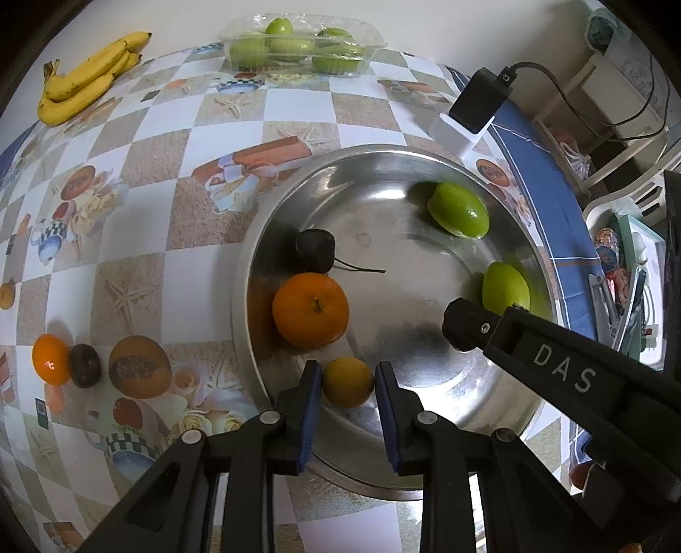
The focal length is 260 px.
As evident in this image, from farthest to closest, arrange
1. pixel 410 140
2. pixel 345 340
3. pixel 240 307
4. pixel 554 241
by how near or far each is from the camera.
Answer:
1. pixel 554 241
2. pixel 410 140
3. pixel 345 340
4. pixel 240 307

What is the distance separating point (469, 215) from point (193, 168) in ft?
0.70

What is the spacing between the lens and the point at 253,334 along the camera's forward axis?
0.387ft

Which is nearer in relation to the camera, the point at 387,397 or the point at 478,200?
the point at 387,397

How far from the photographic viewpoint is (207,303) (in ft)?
0.47

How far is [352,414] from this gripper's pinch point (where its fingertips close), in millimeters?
38

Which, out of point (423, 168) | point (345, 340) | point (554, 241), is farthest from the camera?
point (554, 241)

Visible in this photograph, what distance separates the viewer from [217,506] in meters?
0.10

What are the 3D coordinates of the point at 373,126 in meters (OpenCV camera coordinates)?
(0.027, -0.166, 0.211)

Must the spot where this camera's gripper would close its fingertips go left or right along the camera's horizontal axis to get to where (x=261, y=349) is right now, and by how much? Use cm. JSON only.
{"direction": "left", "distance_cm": 4.0}

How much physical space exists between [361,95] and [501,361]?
11.34 inches

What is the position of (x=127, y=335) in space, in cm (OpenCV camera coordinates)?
(-14.0, 2.3, 12.5)

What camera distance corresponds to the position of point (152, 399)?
120 mm

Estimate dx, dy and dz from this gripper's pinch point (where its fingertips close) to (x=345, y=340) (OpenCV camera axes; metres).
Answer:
(0.001, -0.010, 0.026)

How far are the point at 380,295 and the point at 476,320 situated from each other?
0.221 feet

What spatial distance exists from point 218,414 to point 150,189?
172 mm

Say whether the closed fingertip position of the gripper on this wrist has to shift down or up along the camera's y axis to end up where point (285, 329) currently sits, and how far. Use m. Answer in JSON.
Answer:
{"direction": "up", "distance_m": 0.020}

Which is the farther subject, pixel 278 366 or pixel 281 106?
pixel 281 106

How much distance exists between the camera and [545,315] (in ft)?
0.56

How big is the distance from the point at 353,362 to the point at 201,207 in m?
0.14

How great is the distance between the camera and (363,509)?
13.0cm

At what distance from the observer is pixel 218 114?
0.18m

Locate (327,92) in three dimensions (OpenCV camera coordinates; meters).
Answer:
(-0.019, -0.219, 0.212)

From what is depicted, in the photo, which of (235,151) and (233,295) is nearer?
(233,295)

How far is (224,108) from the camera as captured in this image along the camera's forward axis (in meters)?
0.18

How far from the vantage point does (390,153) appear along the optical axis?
0.16 meters

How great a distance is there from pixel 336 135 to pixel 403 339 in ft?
0.59
